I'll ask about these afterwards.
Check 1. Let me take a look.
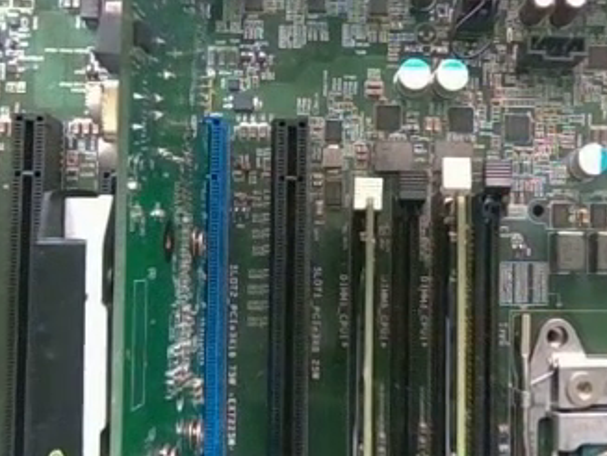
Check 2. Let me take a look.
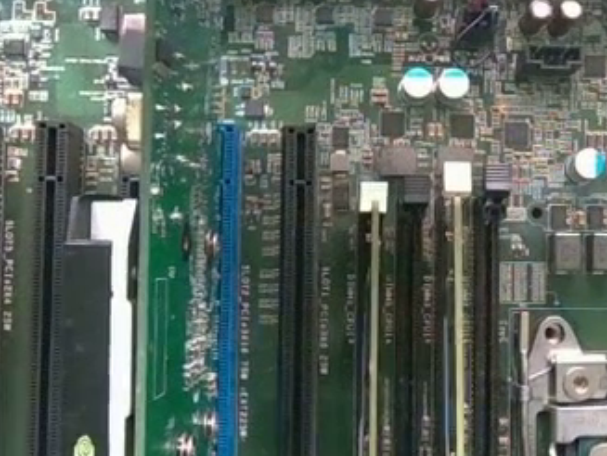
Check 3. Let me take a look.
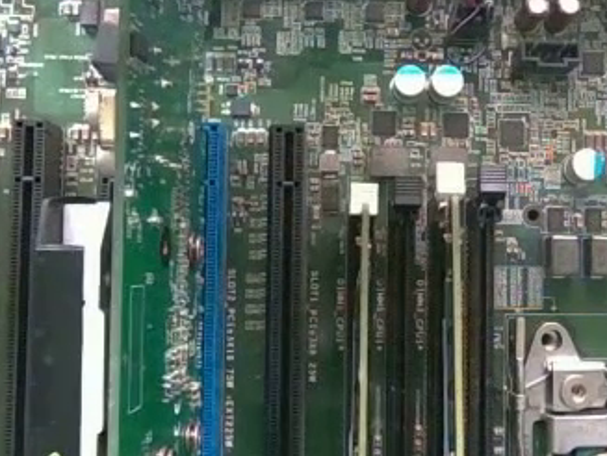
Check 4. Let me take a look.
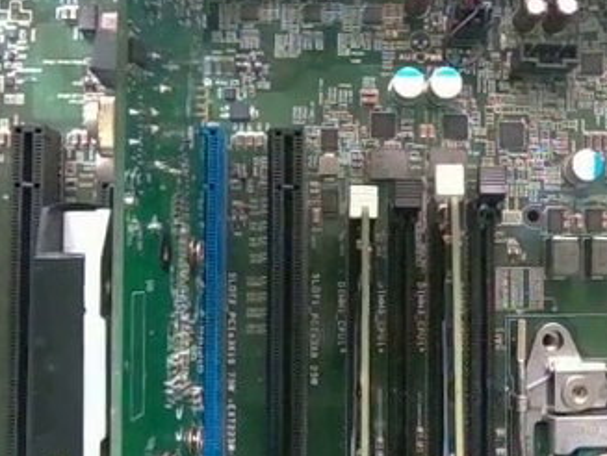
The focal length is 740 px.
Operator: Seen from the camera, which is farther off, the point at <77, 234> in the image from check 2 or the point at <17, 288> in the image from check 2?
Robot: the point at <17, 288> in the image from check 2
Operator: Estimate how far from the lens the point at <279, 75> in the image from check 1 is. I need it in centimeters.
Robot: 19.0 cm
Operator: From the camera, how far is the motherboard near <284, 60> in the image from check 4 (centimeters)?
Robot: 19.2 cm
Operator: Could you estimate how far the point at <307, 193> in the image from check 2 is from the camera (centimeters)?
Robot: 19.2 cm
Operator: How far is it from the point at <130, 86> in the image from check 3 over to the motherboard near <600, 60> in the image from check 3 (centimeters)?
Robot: 12.5 cm
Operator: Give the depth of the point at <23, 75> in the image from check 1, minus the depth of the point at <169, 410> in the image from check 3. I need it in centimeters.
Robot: 4.6 cm
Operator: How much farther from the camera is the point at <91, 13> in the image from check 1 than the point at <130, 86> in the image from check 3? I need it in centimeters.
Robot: 7.0 cm
